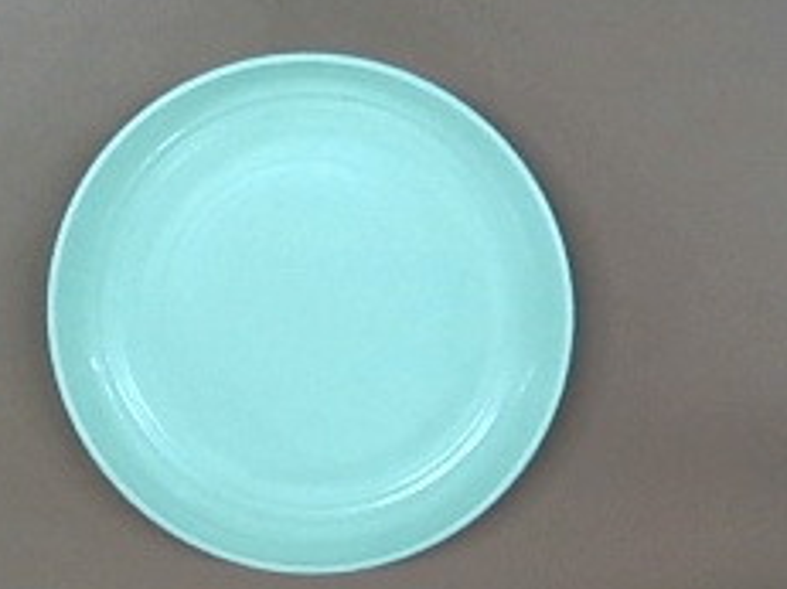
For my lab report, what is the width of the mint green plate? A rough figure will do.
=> about 20 centimeters
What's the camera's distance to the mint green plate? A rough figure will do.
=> about 52 centimeters
